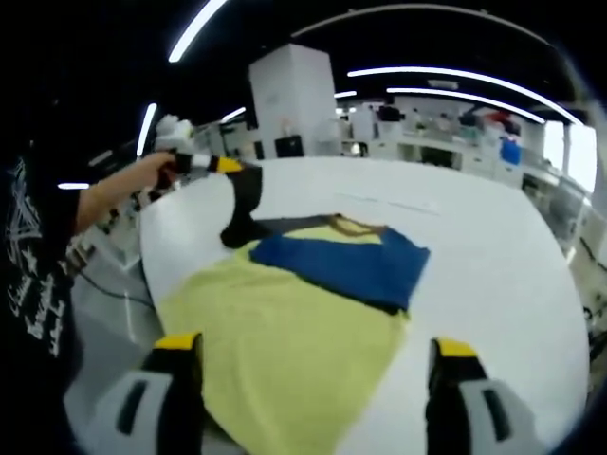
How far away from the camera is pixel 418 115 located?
14.290ft

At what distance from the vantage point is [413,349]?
18.4 cm

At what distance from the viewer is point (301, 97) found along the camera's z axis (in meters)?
2.285

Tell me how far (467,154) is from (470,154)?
0.048 m

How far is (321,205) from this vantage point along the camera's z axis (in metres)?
0.556

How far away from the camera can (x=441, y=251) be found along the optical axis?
0.315 meters

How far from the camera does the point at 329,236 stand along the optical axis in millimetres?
400

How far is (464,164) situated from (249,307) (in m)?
2.431

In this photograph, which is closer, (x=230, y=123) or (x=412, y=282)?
(x=412, y=282)

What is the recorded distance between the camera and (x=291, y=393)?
16.4cm

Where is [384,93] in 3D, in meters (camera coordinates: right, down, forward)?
(2.102, -4.416, 4.243)

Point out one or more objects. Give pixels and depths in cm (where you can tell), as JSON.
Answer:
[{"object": "white table", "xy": [493, 246]}, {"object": "garment", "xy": [303, 323], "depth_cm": 24.2}]

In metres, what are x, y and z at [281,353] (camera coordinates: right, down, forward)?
(-0.036, 0.126, 0.208)

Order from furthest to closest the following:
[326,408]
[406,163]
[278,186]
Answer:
1. [406,163]
2. [278,186]
3. [326,408]

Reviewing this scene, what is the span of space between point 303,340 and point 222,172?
31.0cm

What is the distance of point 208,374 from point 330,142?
10.335ft

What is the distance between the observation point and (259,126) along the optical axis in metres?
2.856
